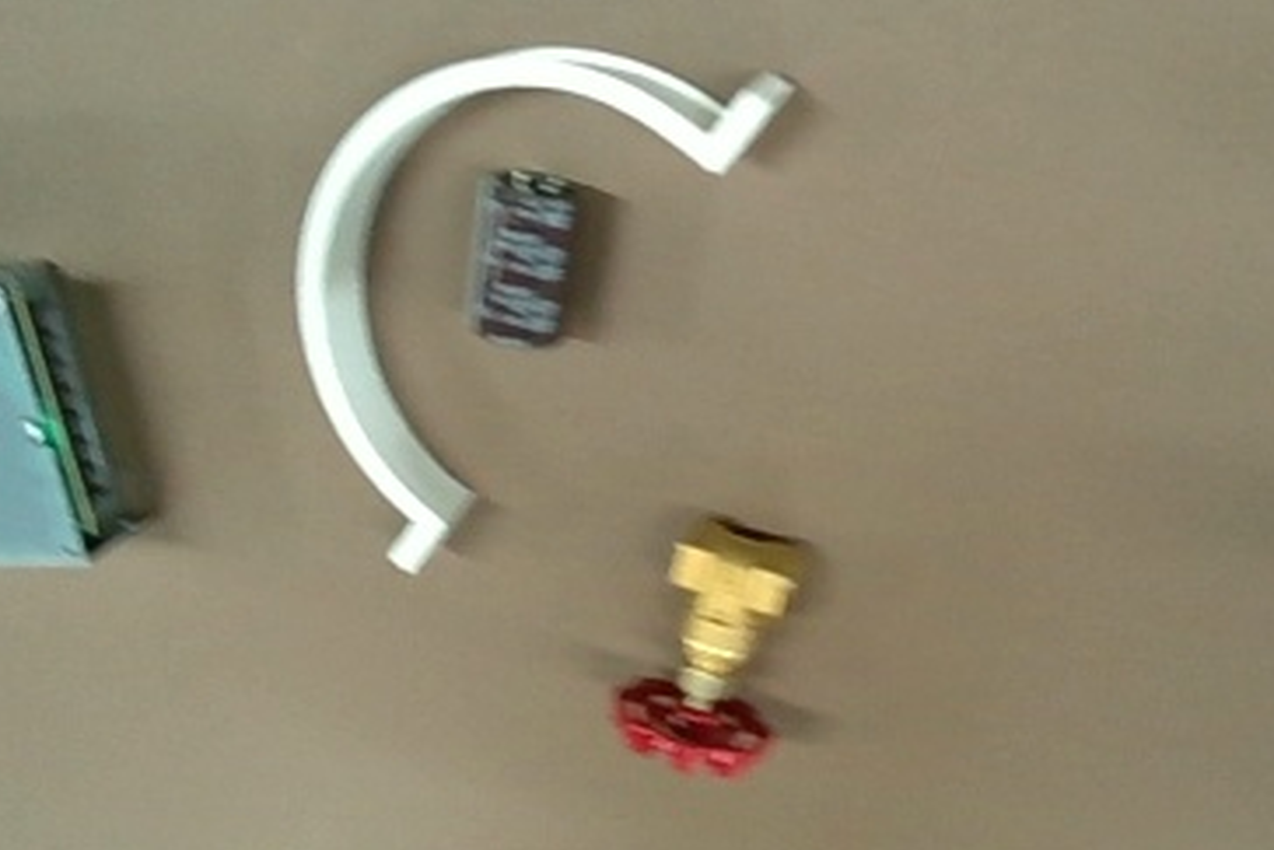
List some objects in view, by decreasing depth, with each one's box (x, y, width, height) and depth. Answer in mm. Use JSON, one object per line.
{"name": "brass valve", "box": [668, 518, 137, 189], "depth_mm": 414}
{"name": "white curved plastic part", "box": [298, 49, 496, 525], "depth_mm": 410}
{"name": "small black component", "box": [469, 171, 112, 175], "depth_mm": 383}

